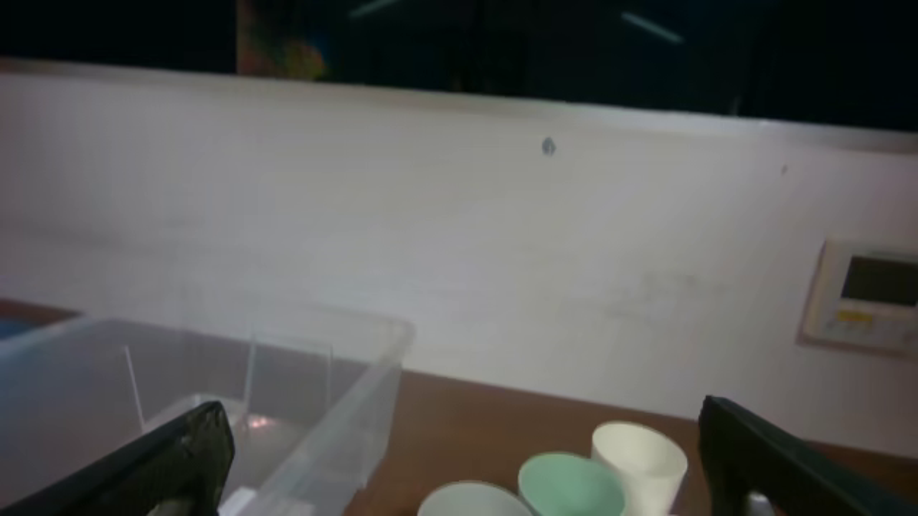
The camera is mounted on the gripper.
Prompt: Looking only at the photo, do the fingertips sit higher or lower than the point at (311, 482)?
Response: higher

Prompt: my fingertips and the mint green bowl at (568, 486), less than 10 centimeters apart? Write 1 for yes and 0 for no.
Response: 0

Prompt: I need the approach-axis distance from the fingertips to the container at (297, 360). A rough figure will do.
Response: approximately 34 centimeters

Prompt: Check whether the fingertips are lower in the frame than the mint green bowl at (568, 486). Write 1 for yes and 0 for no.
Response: 0

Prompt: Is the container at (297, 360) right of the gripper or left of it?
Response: left

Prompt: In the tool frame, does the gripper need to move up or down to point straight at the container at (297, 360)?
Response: down

